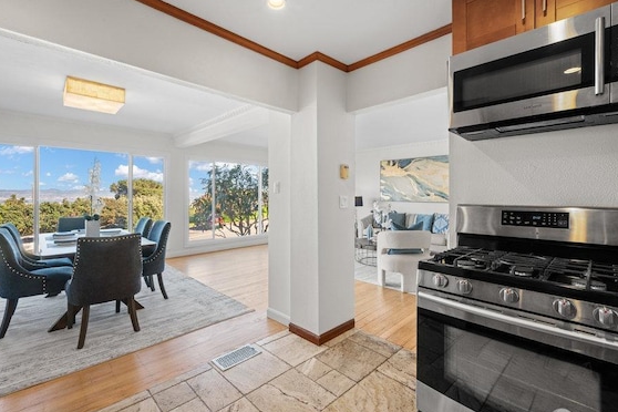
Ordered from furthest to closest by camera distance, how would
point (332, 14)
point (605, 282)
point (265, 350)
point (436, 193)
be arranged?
point (436, 193) → point (265, 350) → point (332, 14) → point (605, 282)

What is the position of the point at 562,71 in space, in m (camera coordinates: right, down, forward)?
(1.17, -0.62, 1.40)

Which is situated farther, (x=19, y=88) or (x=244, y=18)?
(x=19, y=88)

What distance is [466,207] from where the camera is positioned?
1.87 meters

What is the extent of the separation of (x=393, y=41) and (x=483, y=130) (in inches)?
45.5

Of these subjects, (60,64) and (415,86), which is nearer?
(415,86)

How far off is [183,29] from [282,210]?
175 cm

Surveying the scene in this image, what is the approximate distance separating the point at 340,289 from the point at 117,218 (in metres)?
5.06

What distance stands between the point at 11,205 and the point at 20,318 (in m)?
2.63

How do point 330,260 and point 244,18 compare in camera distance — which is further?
point 330,260

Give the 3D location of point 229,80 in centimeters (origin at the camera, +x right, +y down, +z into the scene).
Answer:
(-61, -96, 227)

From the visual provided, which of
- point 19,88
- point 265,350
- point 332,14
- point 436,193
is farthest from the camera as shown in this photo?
point 436,193

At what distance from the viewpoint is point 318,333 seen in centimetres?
265

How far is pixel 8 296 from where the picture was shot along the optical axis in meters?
2.67

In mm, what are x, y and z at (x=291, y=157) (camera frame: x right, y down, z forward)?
(-169, -465, 2880)

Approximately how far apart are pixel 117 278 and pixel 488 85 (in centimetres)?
319

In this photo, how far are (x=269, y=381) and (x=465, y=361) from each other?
1.33 meters

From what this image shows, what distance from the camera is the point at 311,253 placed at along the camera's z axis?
270cm

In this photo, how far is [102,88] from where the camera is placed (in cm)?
330

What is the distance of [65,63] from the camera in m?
2.85

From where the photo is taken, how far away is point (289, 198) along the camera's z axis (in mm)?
2971

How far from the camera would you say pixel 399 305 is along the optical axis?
11.8 ft

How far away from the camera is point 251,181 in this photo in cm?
803
